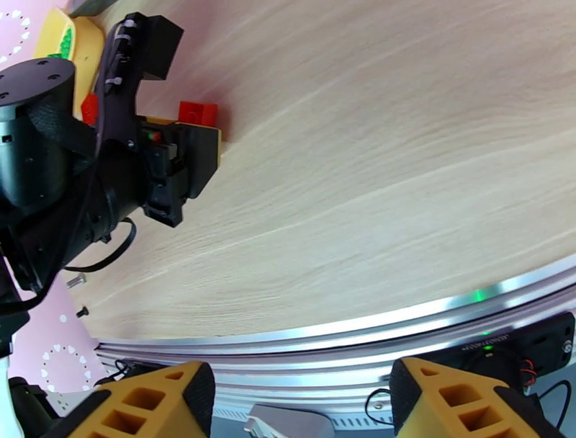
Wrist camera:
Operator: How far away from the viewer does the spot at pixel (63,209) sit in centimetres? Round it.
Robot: That's 12 cm.
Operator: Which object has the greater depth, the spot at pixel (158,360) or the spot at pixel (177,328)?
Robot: Probably the spot at pixel (158,360).
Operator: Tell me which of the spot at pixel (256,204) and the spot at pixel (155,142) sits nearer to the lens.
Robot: It looks like the spot at pixel (155,142) is nearer.
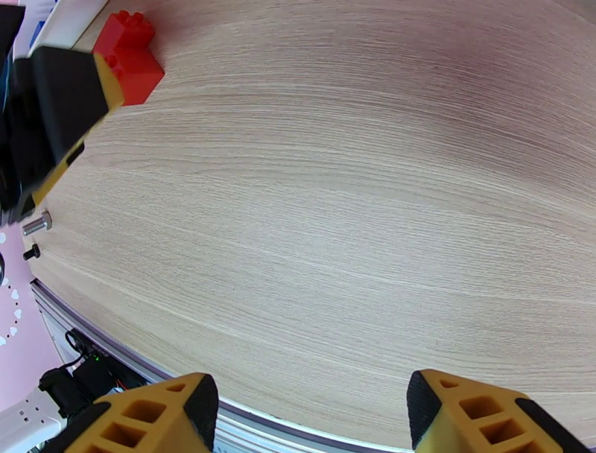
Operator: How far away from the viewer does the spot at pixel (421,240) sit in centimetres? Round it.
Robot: That's 17 cm.
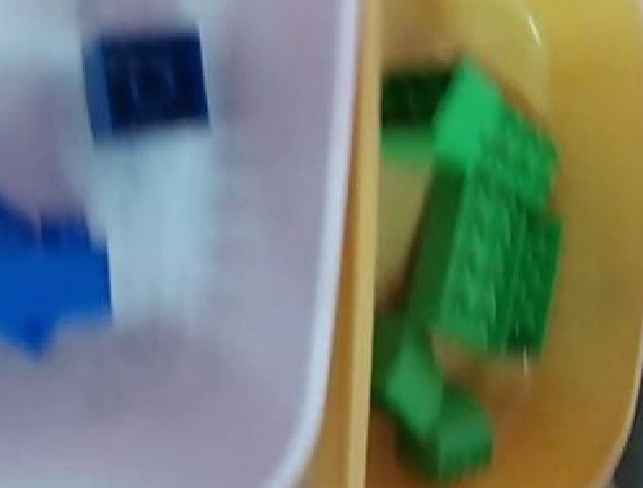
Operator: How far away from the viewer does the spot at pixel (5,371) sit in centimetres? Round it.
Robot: That's 19 cm.
